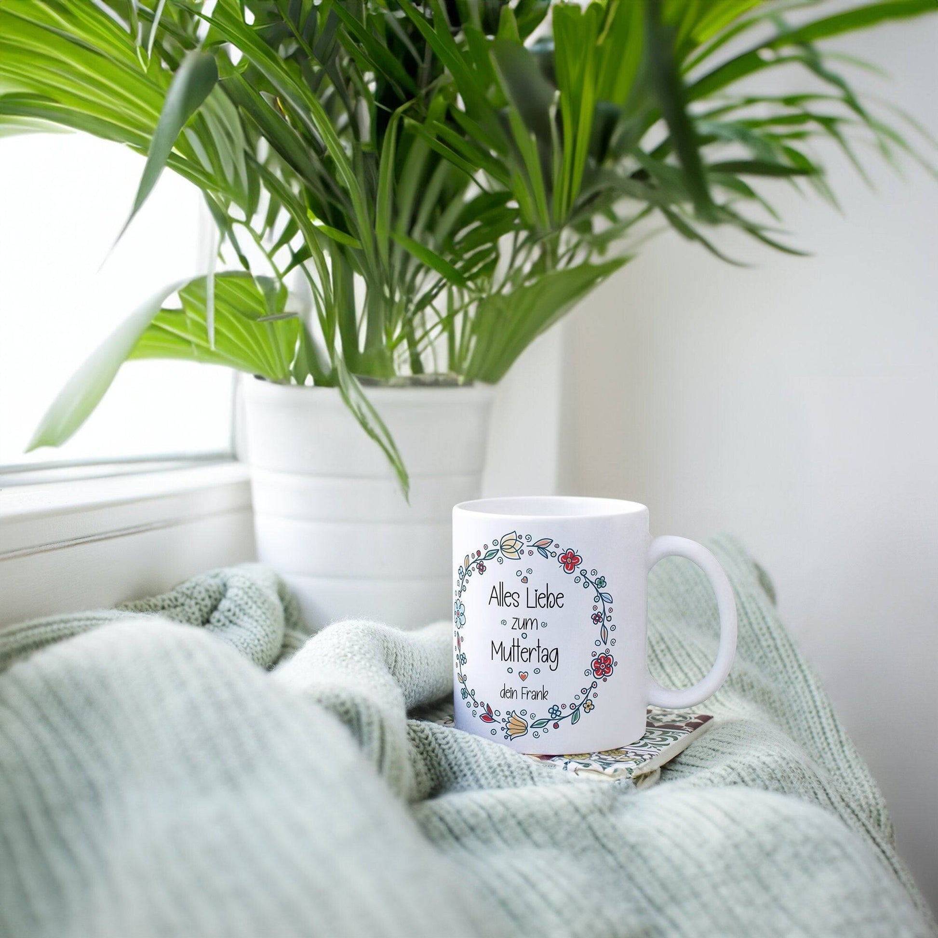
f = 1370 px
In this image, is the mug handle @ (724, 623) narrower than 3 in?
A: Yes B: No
A
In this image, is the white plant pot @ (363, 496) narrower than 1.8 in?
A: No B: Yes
A
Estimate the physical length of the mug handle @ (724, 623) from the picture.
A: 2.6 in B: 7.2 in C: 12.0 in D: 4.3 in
A
